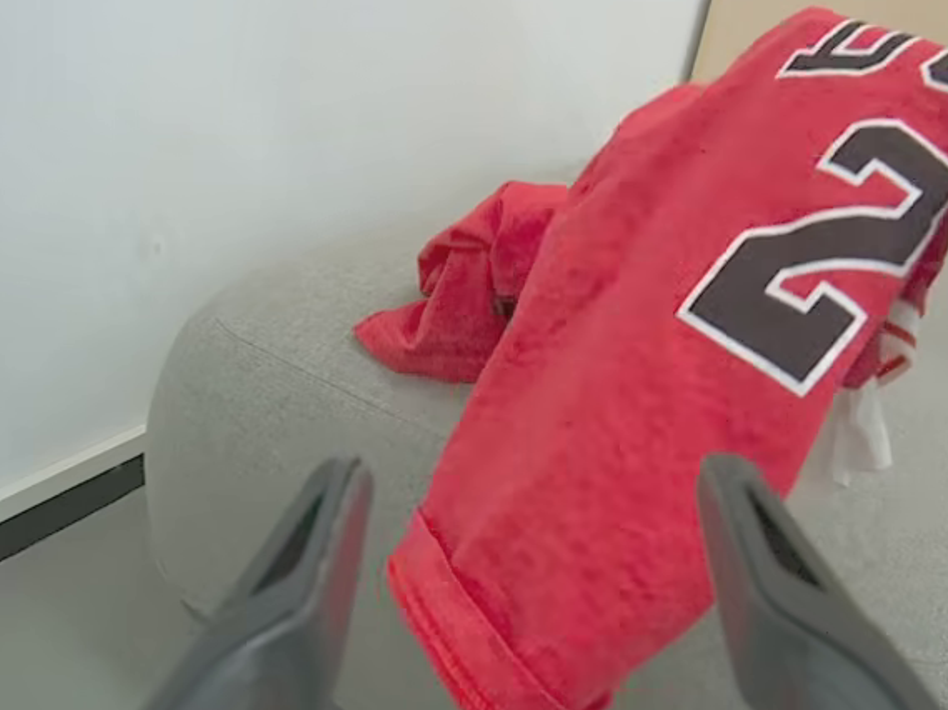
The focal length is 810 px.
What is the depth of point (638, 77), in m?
1.507
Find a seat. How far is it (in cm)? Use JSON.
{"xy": [232, 397], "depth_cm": 51.0}
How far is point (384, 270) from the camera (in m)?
0.567
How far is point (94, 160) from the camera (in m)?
0.659
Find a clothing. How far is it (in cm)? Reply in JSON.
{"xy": [613, 365], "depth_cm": 25.0}
